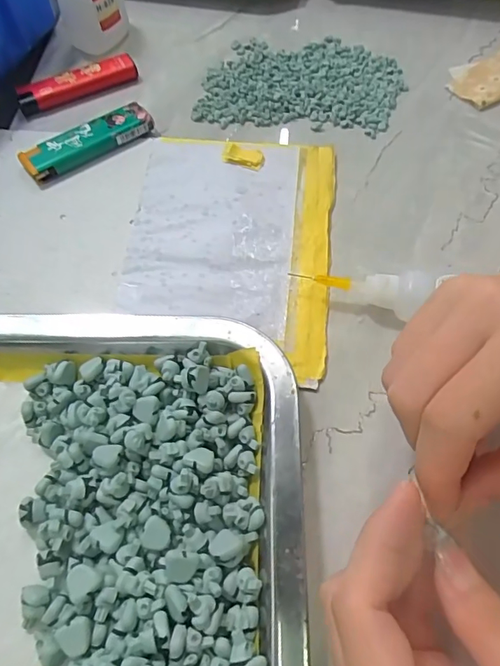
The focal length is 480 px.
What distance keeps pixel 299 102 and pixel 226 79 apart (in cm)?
5.4

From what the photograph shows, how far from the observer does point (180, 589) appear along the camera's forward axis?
17.4cm

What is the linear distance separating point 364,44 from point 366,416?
0.270 meters

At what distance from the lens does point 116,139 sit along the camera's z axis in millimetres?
293

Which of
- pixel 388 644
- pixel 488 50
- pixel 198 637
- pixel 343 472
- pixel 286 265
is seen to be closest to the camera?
pixel 388 644

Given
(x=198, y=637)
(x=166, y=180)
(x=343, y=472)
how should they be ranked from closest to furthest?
(x=198, y=637) → (x=343, y=472) → (x=166, y=180)

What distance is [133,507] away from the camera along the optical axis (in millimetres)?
189

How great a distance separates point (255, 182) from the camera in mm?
282

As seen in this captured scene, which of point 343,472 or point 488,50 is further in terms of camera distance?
point 488,50

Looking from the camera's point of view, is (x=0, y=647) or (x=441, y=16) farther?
(x=441, y=16)

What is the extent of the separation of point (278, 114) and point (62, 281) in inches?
6.73

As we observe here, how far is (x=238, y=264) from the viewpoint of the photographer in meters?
0.258

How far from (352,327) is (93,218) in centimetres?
15.7

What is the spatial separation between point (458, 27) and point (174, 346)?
320 mm

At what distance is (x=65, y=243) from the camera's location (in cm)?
26.7

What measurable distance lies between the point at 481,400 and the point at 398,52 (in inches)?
11.48

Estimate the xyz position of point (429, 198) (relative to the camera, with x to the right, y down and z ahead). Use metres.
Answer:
(0.105, -0.078, 0.281)

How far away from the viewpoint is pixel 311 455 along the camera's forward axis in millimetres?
217

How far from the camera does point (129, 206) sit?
0.277 m

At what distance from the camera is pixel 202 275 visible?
254 millimetres

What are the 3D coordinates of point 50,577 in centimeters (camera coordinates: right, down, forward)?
(-7.7, 9.4, 18.6)

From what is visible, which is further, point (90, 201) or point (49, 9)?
point (49, 9)

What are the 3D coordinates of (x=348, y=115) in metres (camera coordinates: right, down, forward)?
(0.063, -0.138, 0.307)
